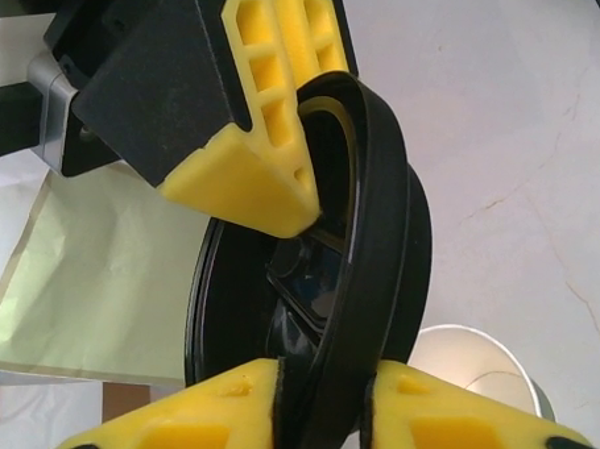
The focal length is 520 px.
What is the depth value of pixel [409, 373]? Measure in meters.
0.085 meters
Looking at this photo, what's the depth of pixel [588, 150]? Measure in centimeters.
35.8 centimeters
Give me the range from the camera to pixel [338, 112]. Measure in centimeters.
11.2 centimeters
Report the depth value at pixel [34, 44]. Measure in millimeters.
166 millimeters
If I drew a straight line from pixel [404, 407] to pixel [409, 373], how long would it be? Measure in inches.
0.5 inches
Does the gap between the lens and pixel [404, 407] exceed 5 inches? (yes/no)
no
